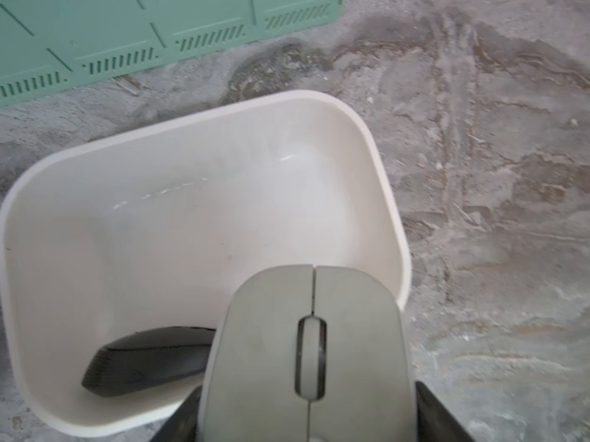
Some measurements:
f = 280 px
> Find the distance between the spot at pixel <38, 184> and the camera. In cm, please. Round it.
around 18 cm
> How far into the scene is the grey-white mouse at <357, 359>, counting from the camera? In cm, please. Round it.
around 7 cm
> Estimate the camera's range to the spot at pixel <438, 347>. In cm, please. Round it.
around 23 cm
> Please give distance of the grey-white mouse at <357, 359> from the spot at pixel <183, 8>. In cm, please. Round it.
around 25 cm
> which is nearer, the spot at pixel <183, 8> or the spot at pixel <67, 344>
the spot at pixel <67, 344>
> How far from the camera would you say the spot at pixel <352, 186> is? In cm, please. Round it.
around 24 cm
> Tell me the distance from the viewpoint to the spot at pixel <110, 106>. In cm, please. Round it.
around 26 cm
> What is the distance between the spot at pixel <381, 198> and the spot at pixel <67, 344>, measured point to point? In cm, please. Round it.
around 22 cm
